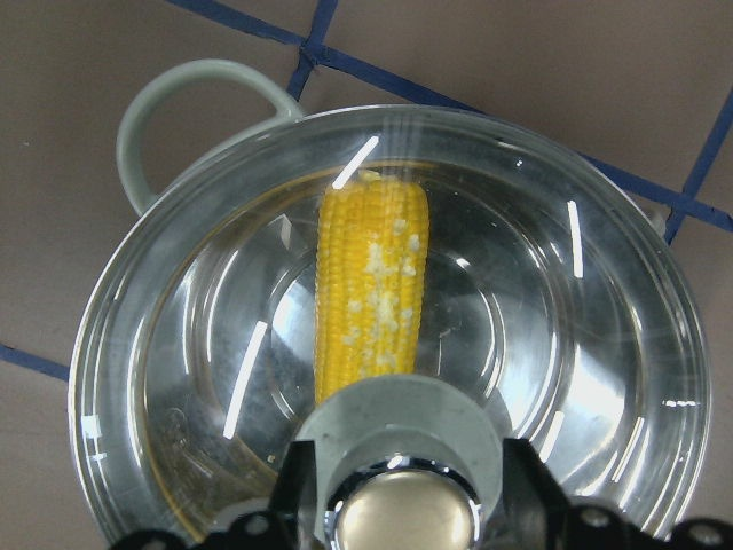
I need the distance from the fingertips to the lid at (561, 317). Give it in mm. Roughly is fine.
141 millimeters.
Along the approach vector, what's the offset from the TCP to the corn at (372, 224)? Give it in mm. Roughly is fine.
69 millimeters.
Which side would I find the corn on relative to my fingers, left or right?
Left.
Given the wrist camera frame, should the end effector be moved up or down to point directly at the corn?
Up.
